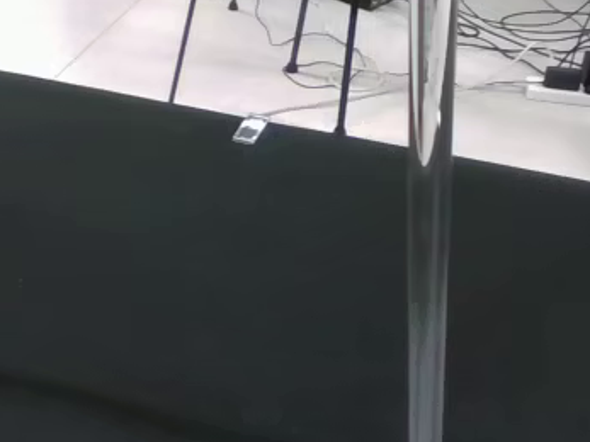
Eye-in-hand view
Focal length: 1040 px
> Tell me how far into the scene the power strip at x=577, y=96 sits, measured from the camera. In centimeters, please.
Approximately 260.6 cm.
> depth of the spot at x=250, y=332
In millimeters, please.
Approximately 612 mm.
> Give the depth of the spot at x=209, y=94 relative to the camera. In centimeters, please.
Approximately 246.6 cm.
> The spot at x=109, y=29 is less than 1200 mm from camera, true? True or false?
False.
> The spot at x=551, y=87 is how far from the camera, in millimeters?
Approximately 2640 mm.
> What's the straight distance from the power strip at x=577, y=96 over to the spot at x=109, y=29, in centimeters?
Approximately 121.9 cm.
